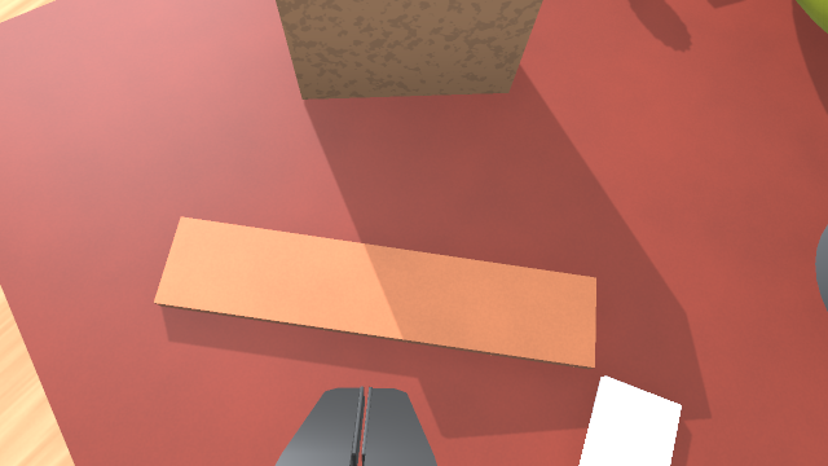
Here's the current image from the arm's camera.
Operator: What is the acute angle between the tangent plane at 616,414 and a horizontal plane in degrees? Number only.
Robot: 0
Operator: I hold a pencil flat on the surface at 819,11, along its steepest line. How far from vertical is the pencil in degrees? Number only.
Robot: 39
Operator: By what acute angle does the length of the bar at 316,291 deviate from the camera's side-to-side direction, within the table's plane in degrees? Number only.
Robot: 8
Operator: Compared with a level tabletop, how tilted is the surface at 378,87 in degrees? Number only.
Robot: 90
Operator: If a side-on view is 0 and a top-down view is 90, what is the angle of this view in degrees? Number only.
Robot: 70
